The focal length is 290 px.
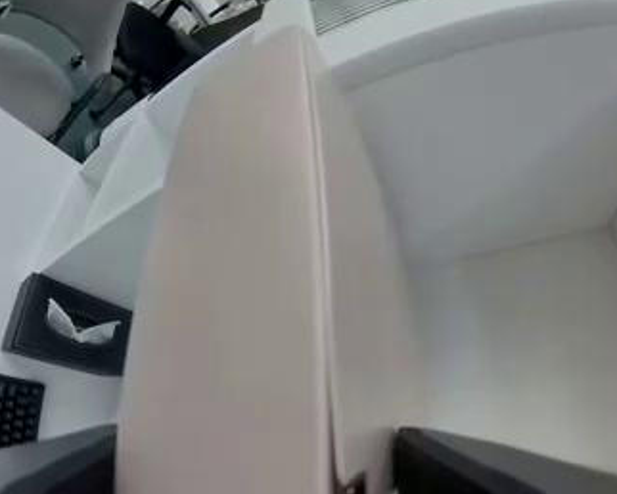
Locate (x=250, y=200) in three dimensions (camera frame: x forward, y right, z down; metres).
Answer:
(0.091, -0.018, -0.015)

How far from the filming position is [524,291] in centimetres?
27.0

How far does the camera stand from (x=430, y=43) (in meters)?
0.137

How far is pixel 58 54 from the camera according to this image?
1.031 m

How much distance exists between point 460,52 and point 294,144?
0.122 metres

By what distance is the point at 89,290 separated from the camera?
37.6 centimetres

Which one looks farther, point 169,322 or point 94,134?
point 94,134

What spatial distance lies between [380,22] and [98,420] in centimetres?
65.9

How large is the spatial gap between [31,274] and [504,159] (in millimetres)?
579

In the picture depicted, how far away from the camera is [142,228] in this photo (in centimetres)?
26.3

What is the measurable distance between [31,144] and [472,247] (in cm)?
77.1

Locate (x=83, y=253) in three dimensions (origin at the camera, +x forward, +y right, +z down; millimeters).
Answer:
(294, -275, 2)

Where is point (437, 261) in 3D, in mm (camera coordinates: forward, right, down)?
(321, 147, 14)

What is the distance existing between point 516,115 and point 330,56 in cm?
12.5

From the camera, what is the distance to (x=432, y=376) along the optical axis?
0.889 ft

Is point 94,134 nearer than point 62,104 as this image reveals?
No

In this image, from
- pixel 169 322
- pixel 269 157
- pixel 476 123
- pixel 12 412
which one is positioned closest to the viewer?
pixel 169 322

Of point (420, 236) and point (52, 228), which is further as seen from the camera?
point (52, 228)

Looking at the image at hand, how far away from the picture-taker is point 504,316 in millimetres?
268

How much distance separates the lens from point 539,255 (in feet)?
0.917

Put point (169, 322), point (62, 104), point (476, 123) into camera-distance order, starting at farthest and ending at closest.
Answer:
point (62, 104) → point (476, 123) → point (169, 322)

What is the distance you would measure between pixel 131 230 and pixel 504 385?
1.316 feet

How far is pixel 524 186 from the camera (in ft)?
0.723
